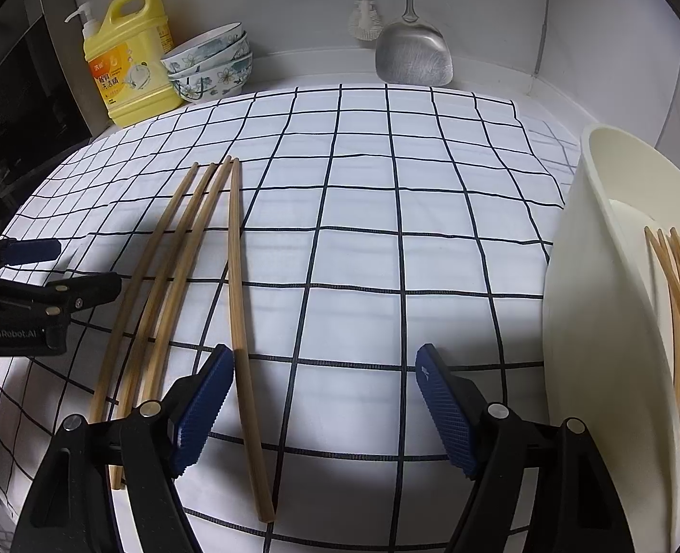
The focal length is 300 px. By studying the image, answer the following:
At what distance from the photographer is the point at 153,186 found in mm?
209

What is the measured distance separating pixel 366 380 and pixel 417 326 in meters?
0.034

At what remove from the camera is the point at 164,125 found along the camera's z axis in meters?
0.271

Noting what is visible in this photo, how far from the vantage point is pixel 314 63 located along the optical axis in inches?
13.47

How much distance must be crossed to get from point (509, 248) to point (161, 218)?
23.3 cm

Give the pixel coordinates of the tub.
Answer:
[582, 318]

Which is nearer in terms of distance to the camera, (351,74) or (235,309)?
(235,309)

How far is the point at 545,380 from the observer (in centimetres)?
10.2

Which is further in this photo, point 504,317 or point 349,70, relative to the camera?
point 349,70

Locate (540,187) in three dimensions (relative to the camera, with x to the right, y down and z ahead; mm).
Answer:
(158, -70, 184)

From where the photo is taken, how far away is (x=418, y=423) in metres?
0.104

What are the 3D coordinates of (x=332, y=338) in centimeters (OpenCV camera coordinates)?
(-0.3, 2.7, 12.8)

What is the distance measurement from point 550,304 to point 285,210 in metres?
0.157

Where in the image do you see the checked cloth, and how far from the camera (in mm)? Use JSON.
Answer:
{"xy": [371, 251], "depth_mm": 156}

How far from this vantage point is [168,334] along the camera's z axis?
0.422ft

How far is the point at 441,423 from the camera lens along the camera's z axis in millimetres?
82

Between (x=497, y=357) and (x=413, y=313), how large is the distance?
4.6 cm

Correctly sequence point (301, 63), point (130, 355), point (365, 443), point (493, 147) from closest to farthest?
point (365, 443) → point (130, 355) → point (493, 147) → point (301, 63)

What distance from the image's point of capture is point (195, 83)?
26.5cm
